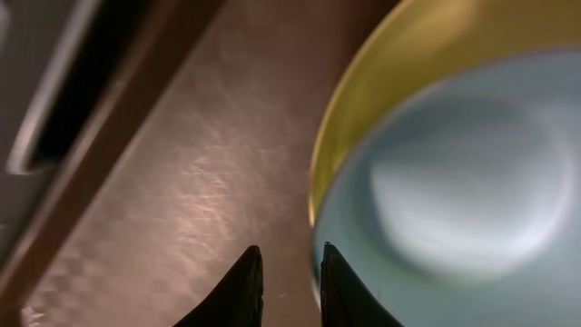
the plate at (408, 55) depth value	4 inches
the bowl at (454, 200) camera distance	5 inches
range to the spot at pixel (217, 204)	6 inches
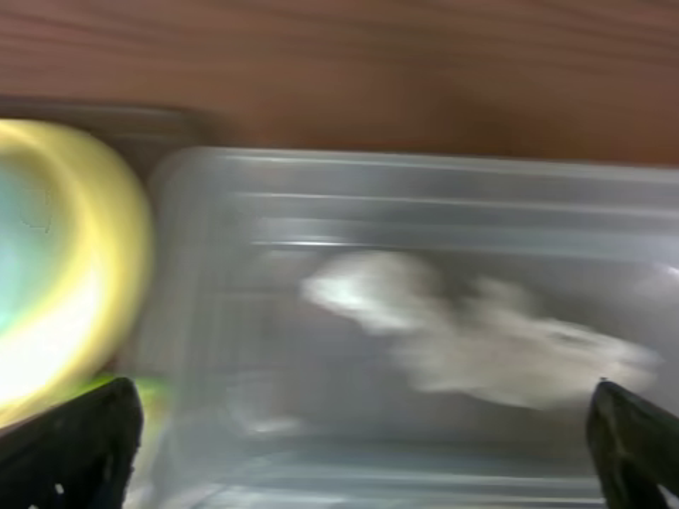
the crumpled white tissue at (476, 328) depth value	11 inches
the spot at pixel (644, 269) camera distance	11 inches
range to the spot at pixel (548, 318)	11 inches
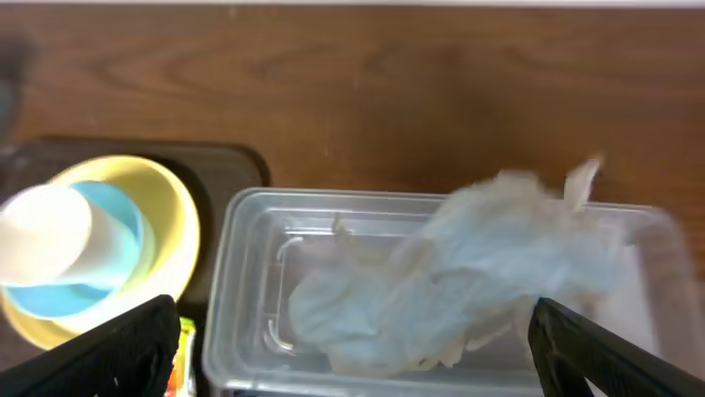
the spot at pixel (206, 236) depth value	14 inches
the spot at pixel (376, 238) camera distance	14 inches
range to the spot at pixel (689, 227)	14 inches
